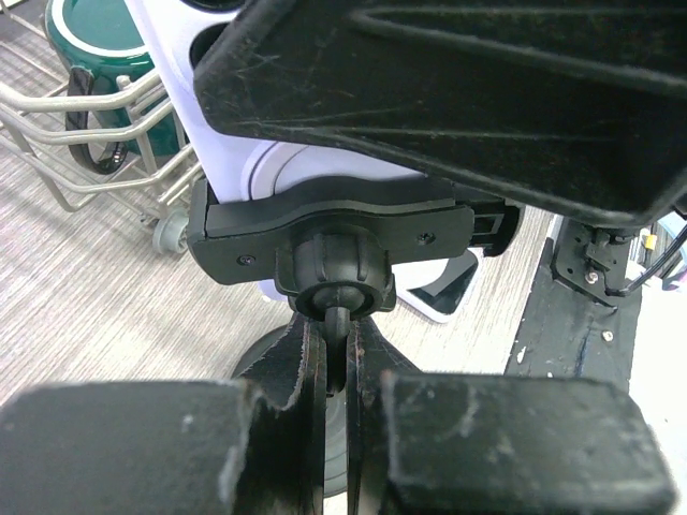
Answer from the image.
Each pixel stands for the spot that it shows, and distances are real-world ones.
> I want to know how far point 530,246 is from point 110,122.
about 36.1 cm
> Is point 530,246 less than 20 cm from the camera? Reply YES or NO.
NO
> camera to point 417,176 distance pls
about 11.1 cm
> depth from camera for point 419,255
about 12.3 cm
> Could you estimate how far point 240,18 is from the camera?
about 6.5 cm
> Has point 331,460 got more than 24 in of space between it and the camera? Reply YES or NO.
NO
